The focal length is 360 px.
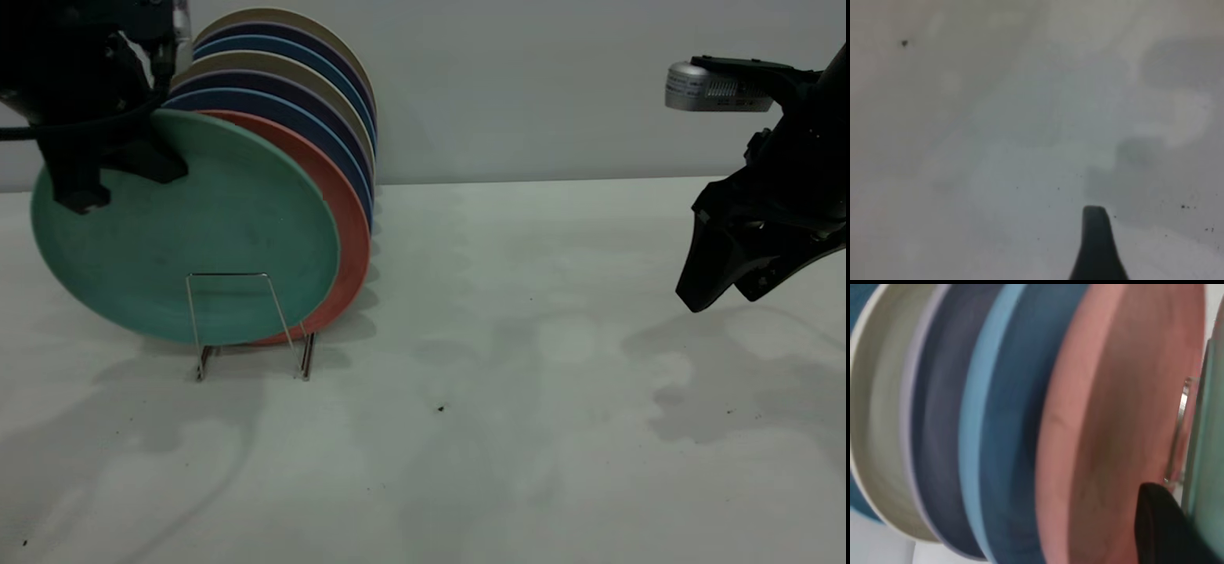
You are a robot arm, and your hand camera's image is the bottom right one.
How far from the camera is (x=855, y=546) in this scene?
51.2 cm

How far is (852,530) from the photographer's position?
1.681 ft
